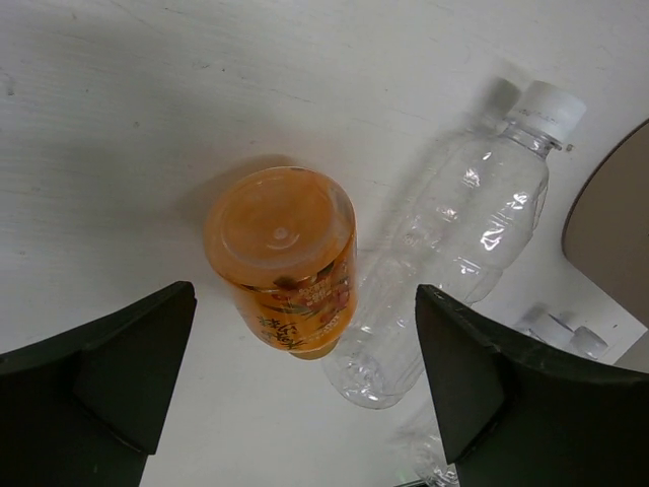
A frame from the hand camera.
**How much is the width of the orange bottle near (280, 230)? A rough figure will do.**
6 cm

